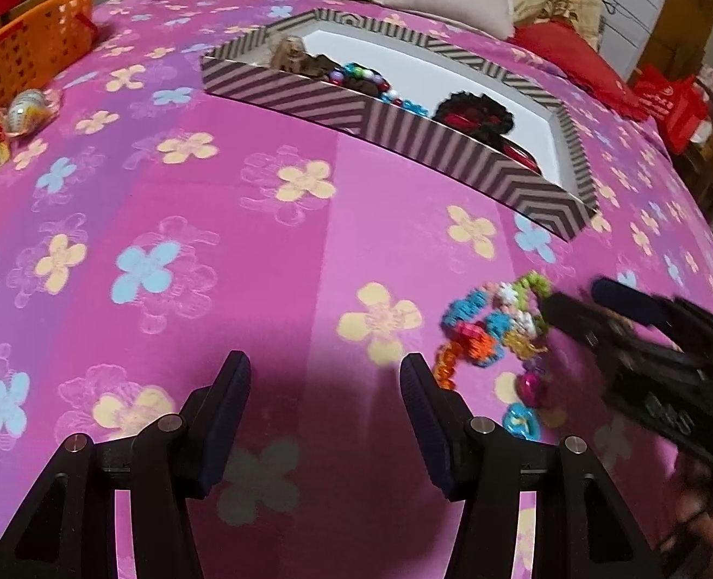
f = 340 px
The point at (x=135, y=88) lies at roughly 22.7 cm from the camera.
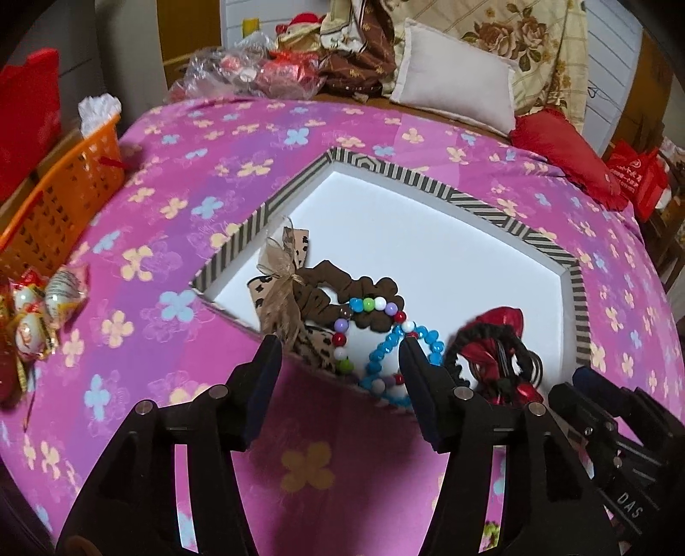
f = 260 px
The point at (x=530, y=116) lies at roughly 55.8 cm from the camera.
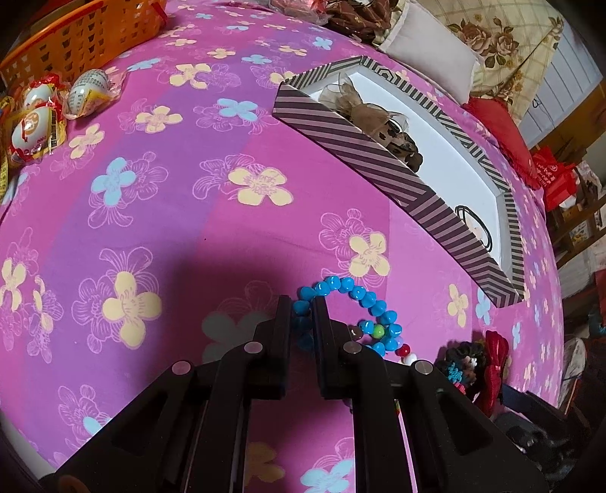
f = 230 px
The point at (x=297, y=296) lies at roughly 13.5 cm from the camera.
